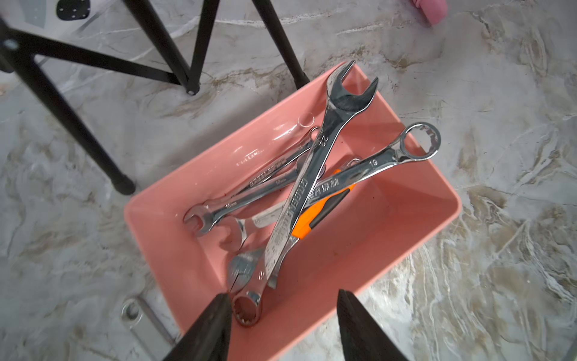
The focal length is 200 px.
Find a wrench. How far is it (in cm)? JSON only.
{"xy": [345, 104], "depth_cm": 17.7}
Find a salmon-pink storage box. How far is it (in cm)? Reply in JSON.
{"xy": [399, 207], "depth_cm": 22.8}
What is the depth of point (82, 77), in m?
0.275
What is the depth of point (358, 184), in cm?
24.7
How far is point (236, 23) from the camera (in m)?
0.292
